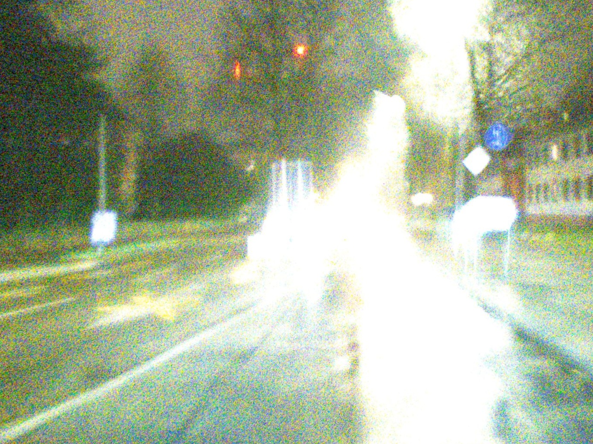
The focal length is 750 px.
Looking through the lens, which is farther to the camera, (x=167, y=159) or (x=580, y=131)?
(x=167, y=159)

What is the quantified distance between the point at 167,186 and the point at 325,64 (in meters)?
19.7

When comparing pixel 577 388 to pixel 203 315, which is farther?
pixel 203 315

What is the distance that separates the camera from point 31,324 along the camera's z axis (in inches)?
404

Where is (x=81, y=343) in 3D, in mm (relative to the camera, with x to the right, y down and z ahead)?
(-2444, 1323, 8829)

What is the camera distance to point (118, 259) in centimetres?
2260

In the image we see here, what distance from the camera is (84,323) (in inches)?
400

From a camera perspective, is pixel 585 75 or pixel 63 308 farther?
pixel 585 75

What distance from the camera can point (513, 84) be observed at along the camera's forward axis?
2277 centimetres

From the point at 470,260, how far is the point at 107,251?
38.7 feet

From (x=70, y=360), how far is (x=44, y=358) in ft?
0.82

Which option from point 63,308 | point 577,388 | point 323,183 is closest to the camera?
point 577,388

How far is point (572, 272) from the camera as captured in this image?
17.1 metres

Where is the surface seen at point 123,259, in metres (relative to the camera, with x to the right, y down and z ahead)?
(-5.20, 1.08, 23.24)

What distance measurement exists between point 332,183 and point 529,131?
801 centimetres

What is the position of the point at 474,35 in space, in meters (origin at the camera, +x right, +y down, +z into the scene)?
(5.13, -5.14, 21.25)

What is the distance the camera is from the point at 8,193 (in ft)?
99.7

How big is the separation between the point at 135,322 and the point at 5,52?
23200mm

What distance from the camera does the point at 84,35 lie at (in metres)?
32.3

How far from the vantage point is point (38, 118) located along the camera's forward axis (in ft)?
99.3

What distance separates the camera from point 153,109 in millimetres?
54604

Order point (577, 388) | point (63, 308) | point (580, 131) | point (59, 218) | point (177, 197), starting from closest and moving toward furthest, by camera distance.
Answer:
point (577, 388)
point (63, 308)
point (59, 218)
point (580, 131)
point (177, 197)

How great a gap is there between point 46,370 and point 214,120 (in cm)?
3634
